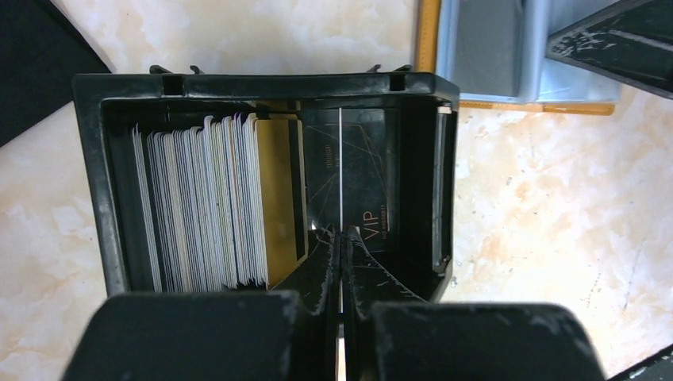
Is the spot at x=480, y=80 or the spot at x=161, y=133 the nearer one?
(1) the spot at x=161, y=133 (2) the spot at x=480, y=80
(1) the spot at x=161, y=133
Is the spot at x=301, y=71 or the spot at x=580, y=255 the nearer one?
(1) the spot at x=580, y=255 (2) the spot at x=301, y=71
(2) the spot at x=301, y=71
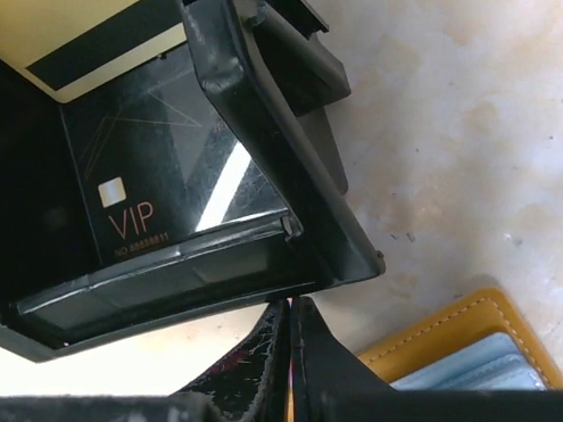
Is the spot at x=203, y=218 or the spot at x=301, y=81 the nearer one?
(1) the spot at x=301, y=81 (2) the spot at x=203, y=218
(1) the spot at x=301, y=81
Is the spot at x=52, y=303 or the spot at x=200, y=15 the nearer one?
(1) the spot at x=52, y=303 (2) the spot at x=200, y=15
(2) the spot at x=200, y=15
